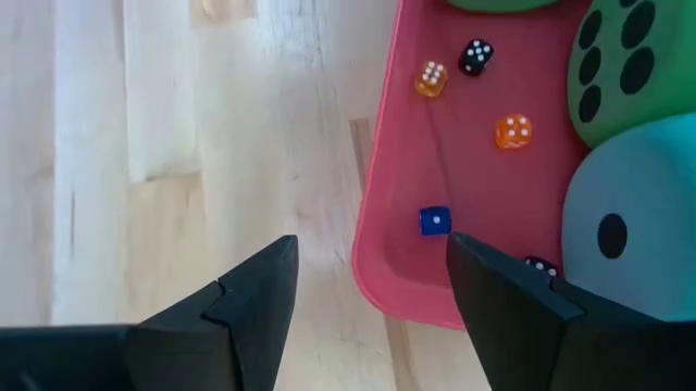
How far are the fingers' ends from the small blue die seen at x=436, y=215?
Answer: 7.4 centimeters
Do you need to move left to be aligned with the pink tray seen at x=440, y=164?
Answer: nope
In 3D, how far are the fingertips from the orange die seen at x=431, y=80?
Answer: 11.4 centimeters
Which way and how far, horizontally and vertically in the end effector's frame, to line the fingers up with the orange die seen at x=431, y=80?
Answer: 3.4 centimeters to the right, 4.6 centimeters up
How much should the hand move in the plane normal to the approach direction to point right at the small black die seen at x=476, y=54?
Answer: 5.8 centimeters to the right, 5.9 centimeters up
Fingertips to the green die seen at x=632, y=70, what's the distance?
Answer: 12.3 centimeters
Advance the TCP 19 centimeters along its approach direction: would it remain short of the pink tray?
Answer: nope
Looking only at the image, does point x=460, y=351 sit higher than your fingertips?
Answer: nope
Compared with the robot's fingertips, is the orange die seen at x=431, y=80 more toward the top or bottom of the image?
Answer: top
